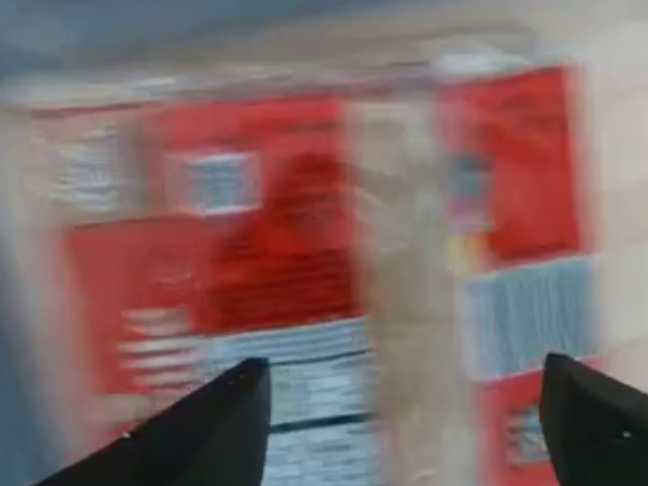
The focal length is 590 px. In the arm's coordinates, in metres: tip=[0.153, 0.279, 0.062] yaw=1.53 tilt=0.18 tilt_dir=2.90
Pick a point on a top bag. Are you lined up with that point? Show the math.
Top bag: pixel (316, 285)
Where the gripper would land: (383, 318)
Error right in the image ≈ -0.018 m
Error up in the image ≈ 0.010 m
Image right, in the arm's axes = (cos(yaw), sin(yaw)) = (cos(1.53), sin(1.53)) = (0.041, 0.999)
Image up, in the arm's axes = (-sin(yaw), cos(yaw)) = (-0.999, 0.041)
Move = error right · image right + error up · image up = -0.018 · (0.041, 0.999) + 0.010 · (-0.999, 0.041) = (-0.011, -0.018) m
Target = tip + move = (0.153, 0.279) + (-0.011, -0.018) = (0.142, 0.261) m
Length of the move = √((-0.011)² + (-0.018)²) = 0.021 m
Lined up (within 0.02 m)? 0.021 ≥ 0.02, so no
